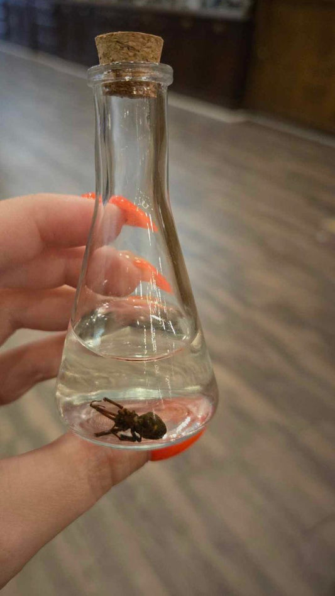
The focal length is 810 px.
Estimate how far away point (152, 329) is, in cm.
20.3
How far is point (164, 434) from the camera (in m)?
0.194
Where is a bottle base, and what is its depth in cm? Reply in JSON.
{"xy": [159, 407], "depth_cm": 19.6}
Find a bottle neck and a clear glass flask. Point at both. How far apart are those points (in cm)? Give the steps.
Bottle neck: pixel (132, 142), depth ≈ 19.0 cm
Clear glass flask: pixel (135, 285), depth ≈ 20.5 cm
Difference in the image plane ≈ 3.3 cm
Depth difference = 20.5 − 19.0 = 1.5 cm
Total distance = √(difference in the image plane² + depth difference²) = √(3.3² + 1.5²) = 3.6 cm
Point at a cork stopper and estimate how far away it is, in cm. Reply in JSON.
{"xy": [127, 55], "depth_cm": 18.2}
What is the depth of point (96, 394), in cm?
19.7
